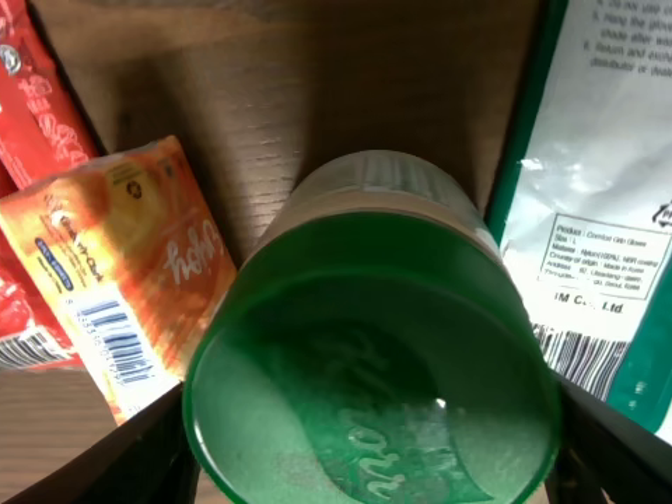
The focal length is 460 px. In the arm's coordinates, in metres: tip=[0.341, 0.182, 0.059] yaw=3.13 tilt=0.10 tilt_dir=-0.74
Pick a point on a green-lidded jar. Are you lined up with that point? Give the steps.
Green-lidded jar: pixel (374, 392)
Going straight down, the gripper lands at: (354, 416)
Error right in the image ~ 0.005 m
Error up in the image ~ 0.018 m
Image right, in the arm's axes = (cos(yaw), sin(yaw)) = (cos(3.13), sin(3.13)) = (-1.000, 0.012)
Image up, in the arm's axes = (-sin(yaw), cos(yaw)) = (-0.012, -1.000)
Move = error right * image right + error up * image up = 0.005 * (-1.000, 0.012) + 0.018 * (-0.012, -1.000) = (-0.005, -0.018) m
Goal = tip + move = (0.341, 0.182) + (-0.005, -0.018) = (0.336, 0.164) m
Length of the move = sqrt((-0.005)**2 + (-0.018)**2) = 0.019 m
Lined up (within 0.02 m)? 0.019 < 0.02, so yes
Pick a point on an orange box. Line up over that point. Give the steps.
Orange box: pixel (109, 228)
Going straight down, the gripper lands at: (354, 416)
Error right in the image ~ -0.059 m
Error up in the image ~ 0.032 m
Image right, in the arm's axes = (cos(yaw), sin(yaw)) = (cos(3.13), sin(3.13)) = (-1.000, 0.012)
Image up, in the arm's axes = (-sin(yaw), cos(yaw)) = (-0.012, -1.000)
Move = error right * image right + error up * image up = -0.059 * (-1.000, 0.012) + 0.032 * (-0.012, -1.000) = (0.059, -0.033) m
Goal = tip + move = (0.341, 0.182) + (0.059, -0.033) = (0.400, 0.149) m
Length of the move = sqrt(0.059**2 + (-0.033)**2) = 0.068 m
Already lined up (within 0.02 m)? 0.068 >= 0.02, so no
